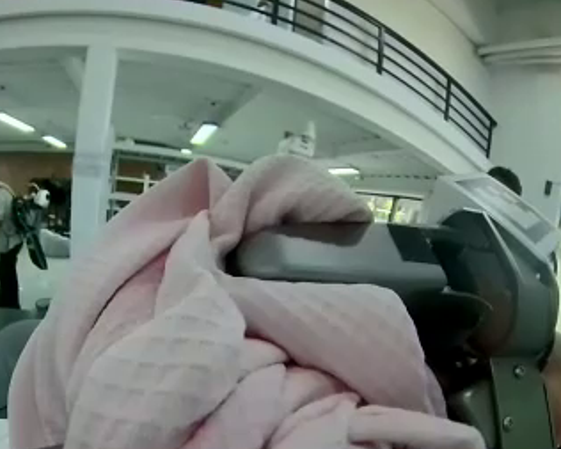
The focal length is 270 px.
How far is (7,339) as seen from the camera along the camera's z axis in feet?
1.426

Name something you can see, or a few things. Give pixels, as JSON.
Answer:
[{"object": "cloth", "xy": [217, 419]}]

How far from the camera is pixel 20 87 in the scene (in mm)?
2546

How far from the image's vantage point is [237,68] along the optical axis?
2.305 meters

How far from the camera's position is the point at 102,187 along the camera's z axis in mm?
1896

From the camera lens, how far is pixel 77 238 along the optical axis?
1.792 metres

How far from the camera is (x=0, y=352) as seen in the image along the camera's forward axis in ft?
1.309
